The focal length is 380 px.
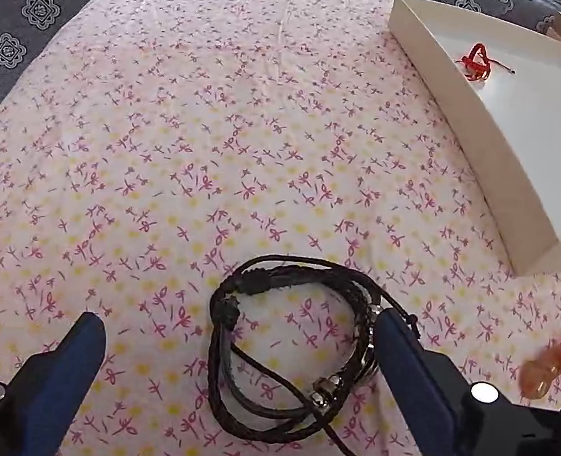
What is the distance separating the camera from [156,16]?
0.267 metres

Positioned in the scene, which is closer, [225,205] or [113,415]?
[113,415]

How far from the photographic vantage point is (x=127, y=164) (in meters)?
0.176

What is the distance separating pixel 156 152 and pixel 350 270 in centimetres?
11.0

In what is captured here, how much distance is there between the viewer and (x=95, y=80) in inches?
8.32

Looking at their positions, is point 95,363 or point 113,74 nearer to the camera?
point 95,363

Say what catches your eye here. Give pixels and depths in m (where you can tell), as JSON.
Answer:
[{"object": "floral-clothed counter", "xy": [177, 131], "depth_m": 0.192}, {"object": "white tray", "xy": [472, 131], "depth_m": 0.195}, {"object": "red knotted charm", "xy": [475, 61], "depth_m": 0.257}, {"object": "black braided bracelet", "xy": [287, 353]}]

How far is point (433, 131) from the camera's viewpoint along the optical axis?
21.6 cm

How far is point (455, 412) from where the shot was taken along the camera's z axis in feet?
0.223

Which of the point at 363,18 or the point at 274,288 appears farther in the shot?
the point at 363,18

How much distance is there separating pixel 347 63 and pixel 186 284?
19.1cm

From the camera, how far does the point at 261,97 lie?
8.41 inches

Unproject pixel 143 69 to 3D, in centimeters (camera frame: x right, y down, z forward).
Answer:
(-8.7, -10.3, 22.0)

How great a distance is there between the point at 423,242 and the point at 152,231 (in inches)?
4.82

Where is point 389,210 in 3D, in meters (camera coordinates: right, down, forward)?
(0.052, -0.008, 0.176)

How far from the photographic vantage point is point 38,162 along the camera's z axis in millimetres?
169

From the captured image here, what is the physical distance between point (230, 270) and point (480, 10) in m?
0.749

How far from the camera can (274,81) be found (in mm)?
224
